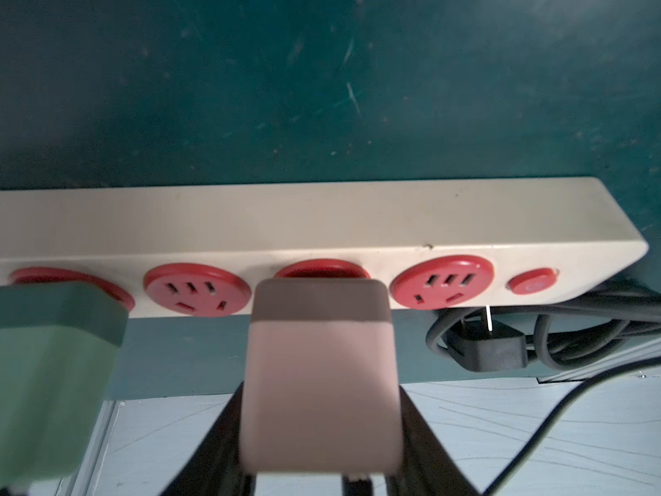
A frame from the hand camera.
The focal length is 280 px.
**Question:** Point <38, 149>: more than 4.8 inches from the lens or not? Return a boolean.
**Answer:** false

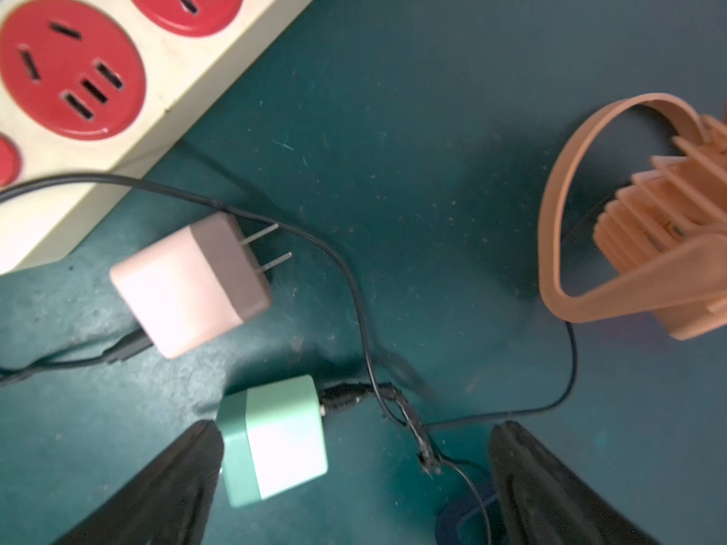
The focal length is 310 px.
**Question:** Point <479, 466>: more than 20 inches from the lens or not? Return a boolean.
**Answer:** false

